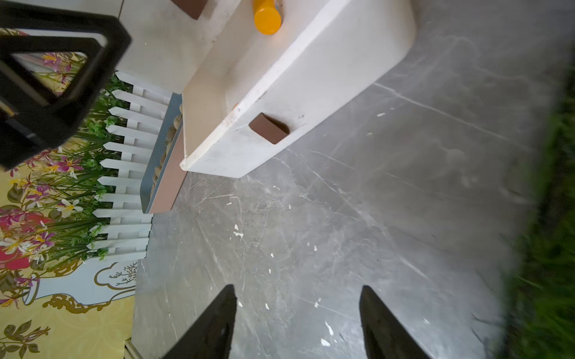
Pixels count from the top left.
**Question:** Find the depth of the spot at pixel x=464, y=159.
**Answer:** about 13.6cm

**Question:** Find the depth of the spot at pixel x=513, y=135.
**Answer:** about 12.3cm

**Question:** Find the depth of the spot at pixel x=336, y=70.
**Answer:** about 15.9cm

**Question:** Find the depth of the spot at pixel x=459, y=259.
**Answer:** about 13.1cm

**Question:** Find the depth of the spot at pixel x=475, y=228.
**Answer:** about 12.8cm

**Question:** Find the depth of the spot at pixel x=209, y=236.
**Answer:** about 31.8cm

